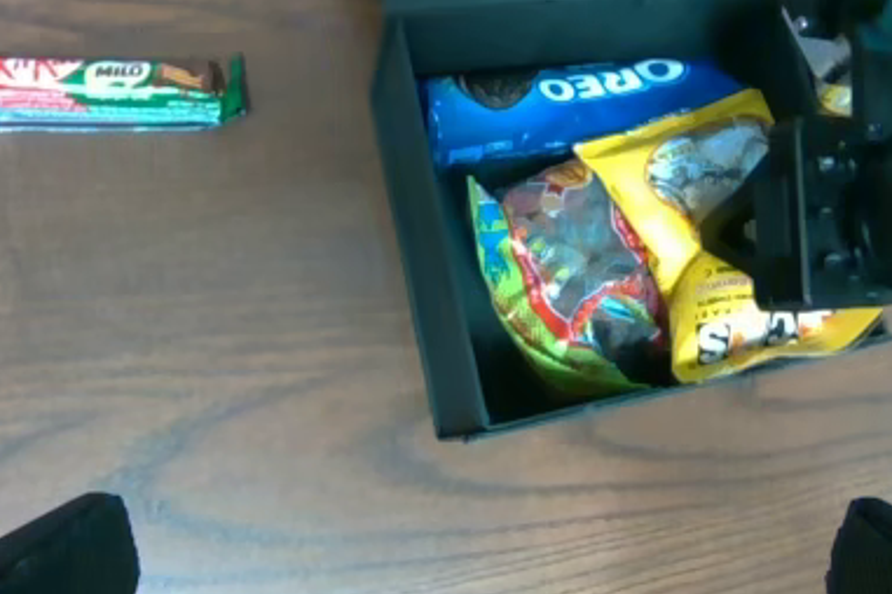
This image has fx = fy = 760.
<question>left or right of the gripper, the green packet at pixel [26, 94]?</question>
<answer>left</answer>
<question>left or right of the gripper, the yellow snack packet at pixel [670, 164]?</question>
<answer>right</answer>
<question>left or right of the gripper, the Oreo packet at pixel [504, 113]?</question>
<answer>right</answer>
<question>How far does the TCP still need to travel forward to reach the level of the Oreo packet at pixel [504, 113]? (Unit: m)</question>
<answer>0.286 m</answer>
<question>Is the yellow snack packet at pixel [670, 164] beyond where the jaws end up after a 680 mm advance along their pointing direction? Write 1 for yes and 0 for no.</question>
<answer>0</answer>
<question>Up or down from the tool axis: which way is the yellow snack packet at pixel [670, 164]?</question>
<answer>down</answer>
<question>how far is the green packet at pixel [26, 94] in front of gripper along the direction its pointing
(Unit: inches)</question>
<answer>10.2 in</answer>
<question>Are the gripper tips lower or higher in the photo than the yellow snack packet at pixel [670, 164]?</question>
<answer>lower</answer>
